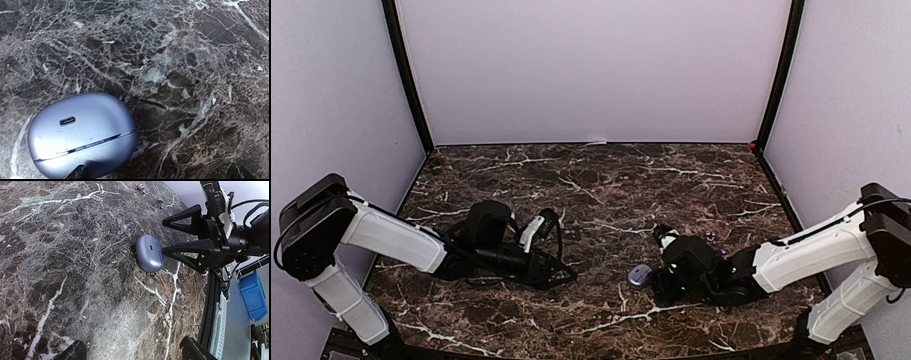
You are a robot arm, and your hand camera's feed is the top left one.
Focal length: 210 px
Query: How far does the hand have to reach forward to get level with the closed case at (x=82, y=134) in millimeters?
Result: 13 millimetres.
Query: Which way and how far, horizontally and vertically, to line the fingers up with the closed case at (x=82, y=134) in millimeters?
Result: Left: 38 millimetres, up: 15 millimetres.
